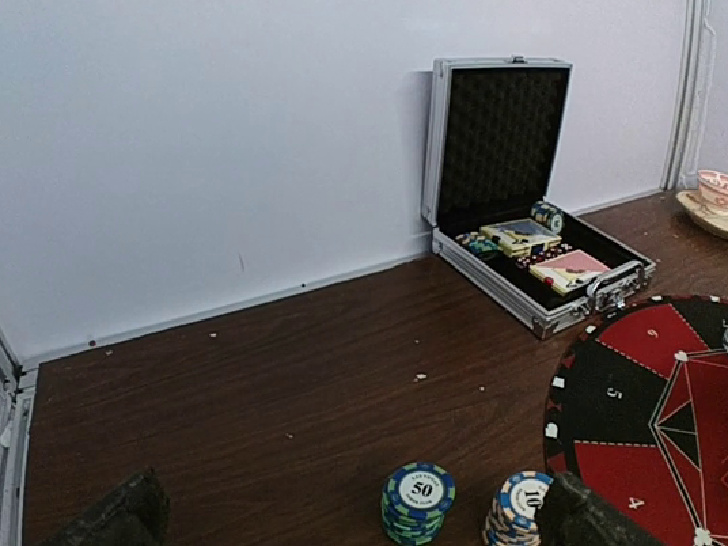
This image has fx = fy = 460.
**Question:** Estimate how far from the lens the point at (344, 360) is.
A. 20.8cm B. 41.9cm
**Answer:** B. 41.9cm

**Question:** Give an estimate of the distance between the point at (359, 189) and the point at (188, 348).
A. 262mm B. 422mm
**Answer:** A. 262mm

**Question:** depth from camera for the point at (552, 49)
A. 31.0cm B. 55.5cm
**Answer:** B. 55.5cm

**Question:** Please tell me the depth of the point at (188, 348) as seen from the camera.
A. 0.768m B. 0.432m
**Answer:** B. 0.432m

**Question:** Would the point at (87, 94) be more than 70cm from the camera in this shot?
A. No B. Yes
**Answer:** A. No

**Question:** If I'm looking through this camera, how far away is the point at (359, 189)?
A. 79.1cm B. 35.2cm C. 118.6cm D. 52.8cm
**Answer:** D. 52.8cm

